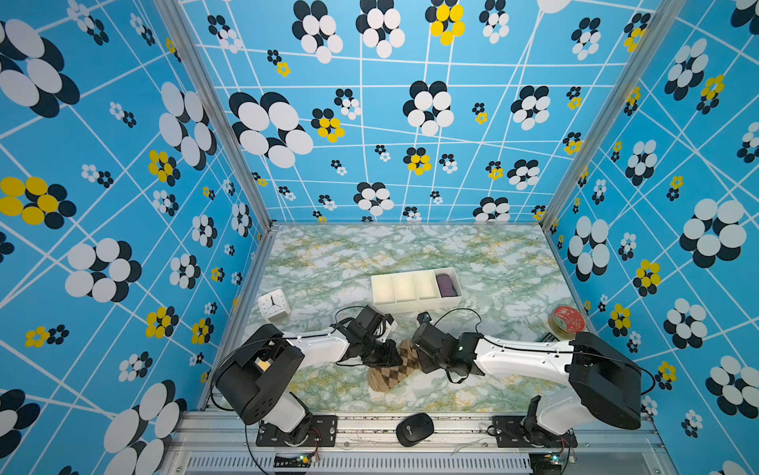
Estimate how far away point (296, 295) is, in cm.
101.4
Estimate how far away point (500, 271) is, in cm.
107.3
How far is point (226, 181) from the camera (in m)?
0.98
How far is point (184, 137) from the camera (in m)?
0.78
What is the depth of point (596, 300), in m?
0.95
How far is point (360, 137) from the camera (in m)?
0.98
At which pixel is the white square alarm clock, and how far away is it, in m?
(274, 306), 0.951 m
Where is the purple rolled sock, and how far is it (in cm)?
(446, 285), 97.0 cm
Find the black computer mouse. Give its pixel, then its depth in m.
(411, 429), 0.729 m
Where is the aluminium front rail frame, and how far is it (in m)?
(203, 443), 0.738 m
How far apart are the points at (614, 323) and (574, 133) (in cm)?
61.6
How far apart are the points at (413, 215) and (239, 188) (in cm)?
68.4
